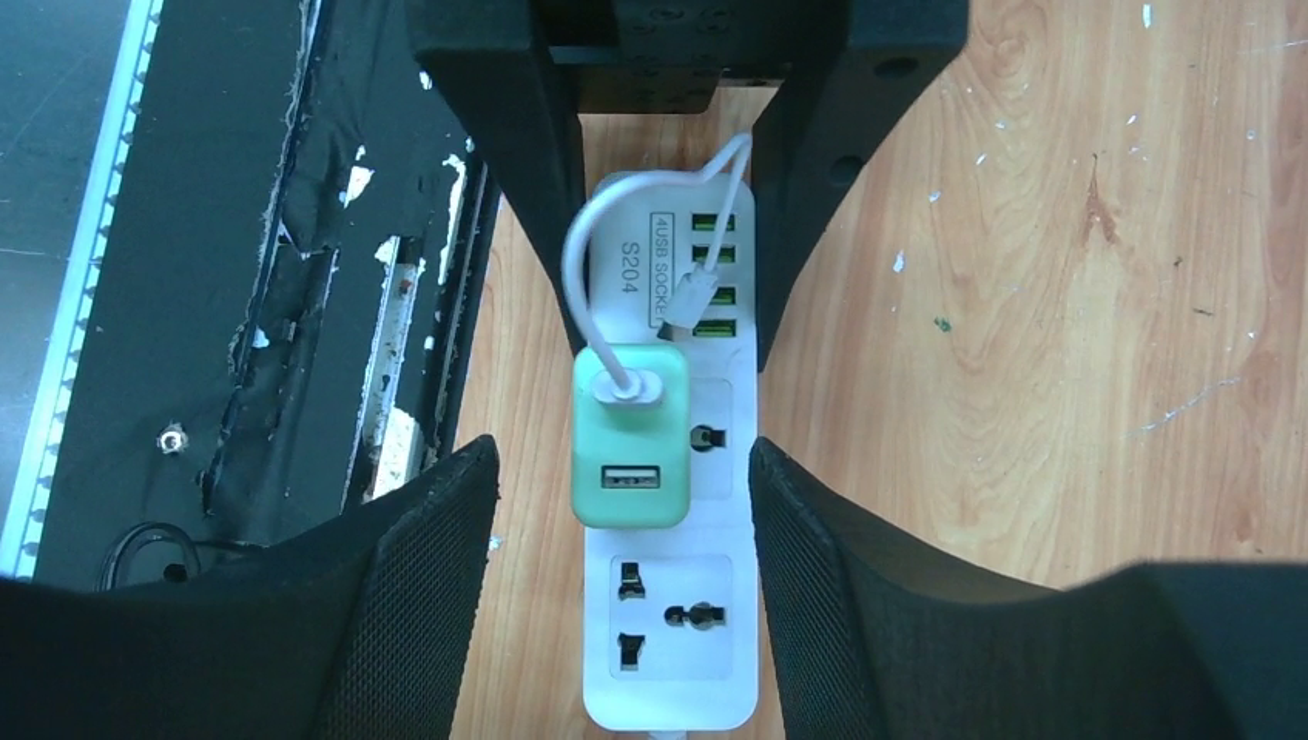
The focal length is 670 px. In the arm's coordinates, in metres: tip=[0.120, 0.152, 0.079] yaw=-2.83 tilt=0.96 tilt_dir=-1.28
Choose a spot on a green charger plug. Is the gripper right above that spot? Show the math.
Green charger plug: at (628, 438)
Spot straight below the gripper: (621, 452)
Offset right in the picture ≈ 0.001 m
Offset up in the picture ≈ 0.004 m
Picture right, in the arm's axes = (cos(yaw), sin(yaw)) = (cos(-2.83), sin(-2.83)) = (-0.952, -0.307)
Picture up, in the arm's axes = (-sin(yaw), cos(yaw)) = (0.307, -0.952)
Move = offset right × picture right + offset up × picture up = 0.001 × (-0.952, -0.307) + 0.004 × (0.307, -0.952) = (0.000, -0.004) m
Goal = tip + move = (0.120, 0.152) + (0.000, -0.004) = (0.120, 0.148) m
Length of the move = √(0.000² + (-0.004)²) = 0.004 m
Lined up (within 0.02 m)? 0.004 < 0.02, so yes
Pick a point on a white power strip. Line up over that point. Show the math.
White power strip: at (684, 686)
Spot straight below the gripper: (621, 452)
Offset right in the picture ≈ 0.017 m
Offset up in the picture ≈ -0.065 m
Picture right, in the arm's axes = (cos(yaw), sin(yaw)) = (cos(-2.83), sin(-2.83)) = (-0.952, -0.307)
Picture up, in the arm's axes = (-sin(yaw), cos(yaw)) = (0.307, -0.952)
Move = offset right × picture right + offset up × picture up = 0.017 × (-0.952, -0.307) + (-0.065) × (0.307, -0.952) = (-0.036, 0.057) m
Goal = tip + move = (0.120, 0.152) + (-0.036, 0.057) = (0.084, 0.209) m
Length of the move = √((-0.036)² + 0.057²) = 0.067 m
Lined up already (within 0.02 m)? 0.067 ≥ 0.02, so no
